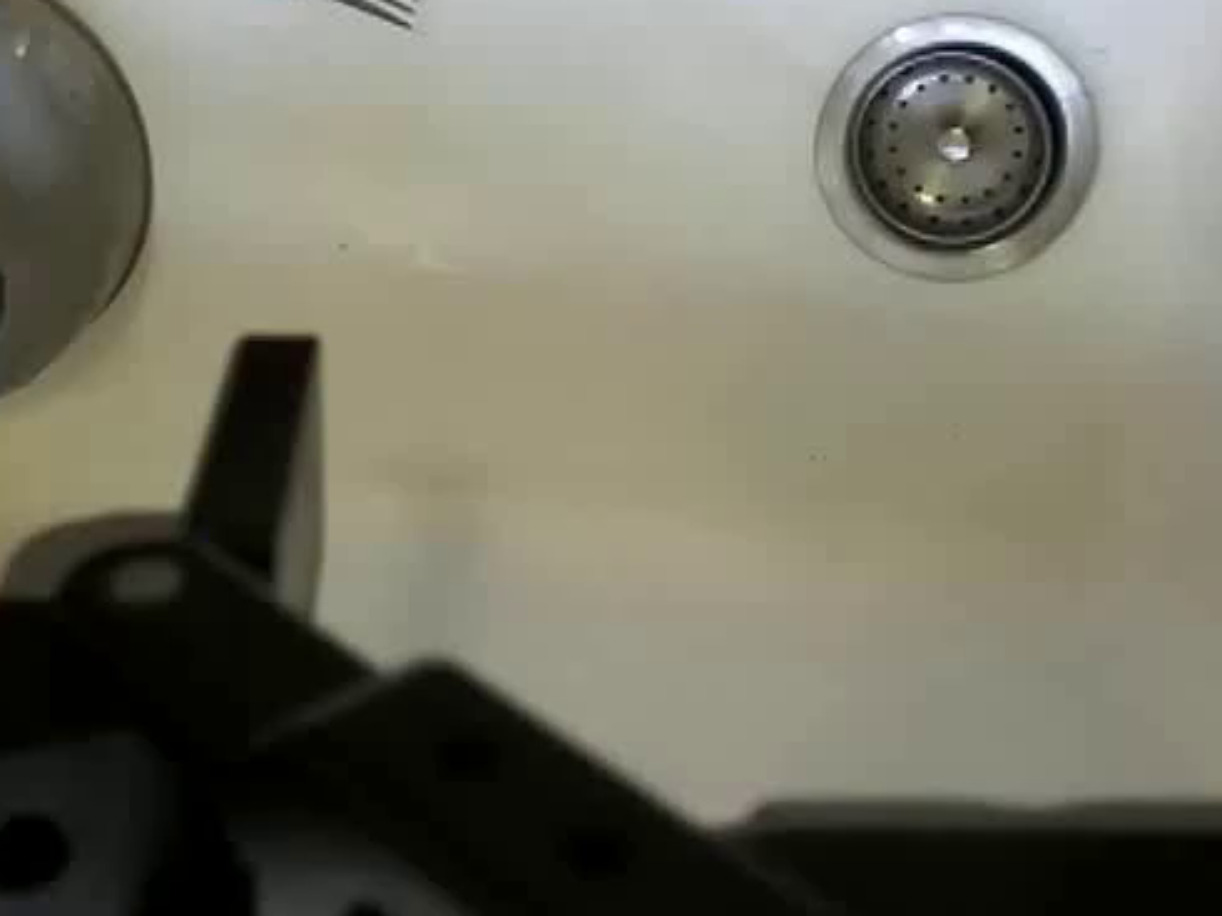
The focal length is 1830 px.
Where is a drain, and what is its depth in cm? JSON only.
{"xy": [951, 138], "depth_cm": 74.5}
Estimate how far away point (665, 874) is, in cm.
8.2
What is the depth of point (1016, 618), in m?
0.776
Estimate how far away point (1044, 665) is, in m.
0.756
